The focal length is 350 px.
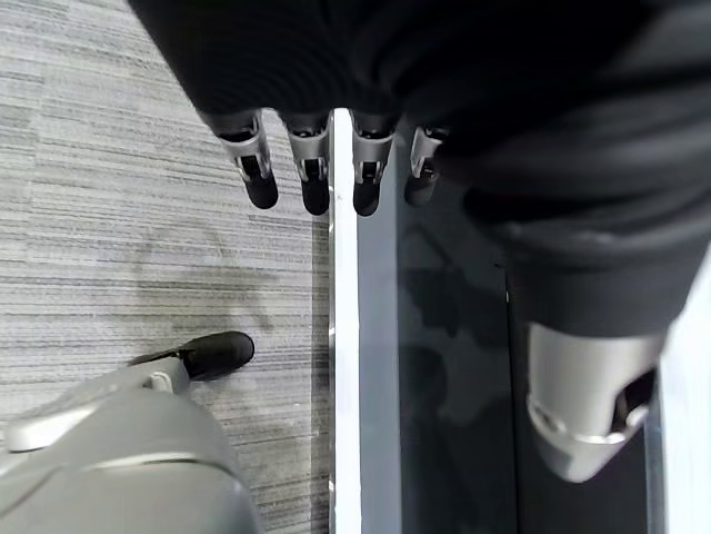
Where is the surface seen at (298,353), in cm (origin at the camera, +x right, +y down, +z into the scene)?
(-11.9, 12.1, 63.5)

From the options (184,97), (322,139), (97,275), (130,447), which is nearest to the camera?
(322,139)

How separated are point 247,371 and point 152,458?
43.8 centimetres

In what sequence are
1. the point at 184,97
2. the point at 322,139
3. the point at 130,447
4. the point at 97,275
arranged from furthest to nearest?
the point at 184,97 → the point at 97,275 → the point at 130,447 → the point at 322,139

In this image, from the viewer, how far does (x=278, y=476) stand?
1.987 ft

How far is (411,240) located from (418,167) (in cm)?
42.5

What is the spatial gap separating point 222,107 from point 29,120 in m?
0.67

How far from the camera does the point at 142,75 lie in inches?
22.58

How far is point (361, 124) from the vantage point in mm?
126

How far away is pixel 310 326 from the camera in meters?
0.65

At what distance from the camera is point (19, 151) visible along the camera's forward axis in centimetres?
50.5

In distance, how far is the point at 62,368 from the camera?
0.51m

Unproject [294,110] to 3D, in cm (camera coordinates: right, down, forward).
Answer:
(-1.6, -4.1, 8.1)

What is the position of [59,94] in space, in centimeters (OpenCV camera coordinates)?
(-46.7, -29.8, 52.9)

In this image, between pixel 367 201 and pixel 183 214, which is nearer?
pixel 367 201

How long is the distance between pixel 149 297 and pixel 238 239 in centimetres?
16.6

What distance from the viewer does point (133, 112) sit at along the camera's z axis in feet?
1.85

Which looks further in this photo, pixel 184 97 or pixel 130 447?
pixel 184 97

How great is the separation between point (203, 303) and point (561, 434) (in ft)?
1.97

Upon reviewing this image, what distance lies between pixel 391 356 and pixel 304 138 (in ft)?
1.38

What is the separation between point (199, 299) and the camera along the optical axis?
57.9 cm

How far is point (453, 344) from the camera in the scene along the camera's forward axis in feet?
1.88
